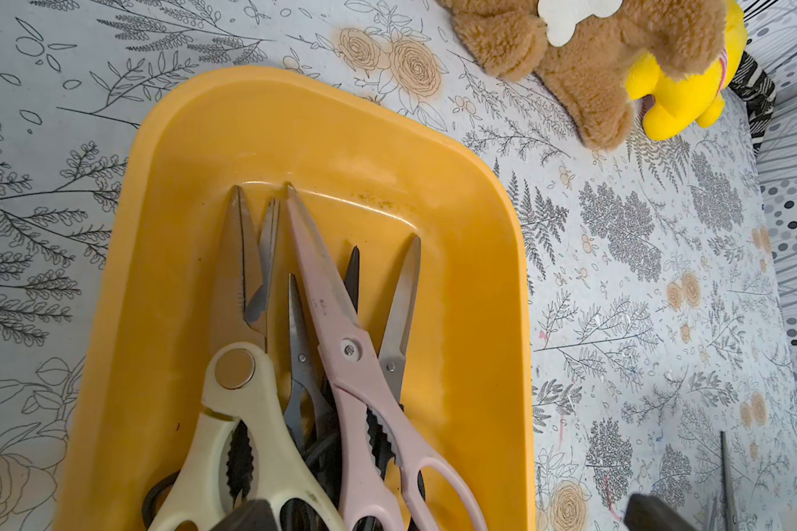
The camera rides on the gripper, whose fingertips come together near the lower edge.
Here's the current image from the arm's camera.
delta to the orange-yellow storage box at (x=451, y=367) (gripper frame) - right 0.5cm; down 5.1cm; forward 12.5cm
